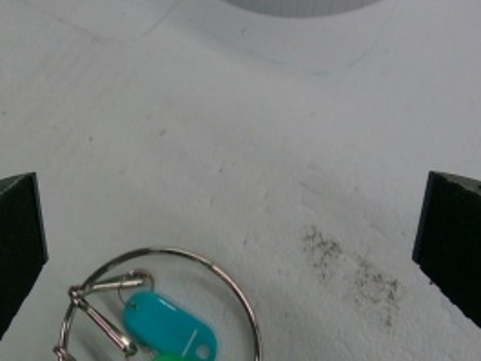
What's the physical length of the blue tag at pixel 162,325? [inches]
1.8 inches
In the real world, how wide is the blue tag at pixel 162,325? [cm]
2.1 centimeters
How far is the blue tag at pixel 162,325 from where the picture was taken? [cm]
18.2 centimeters
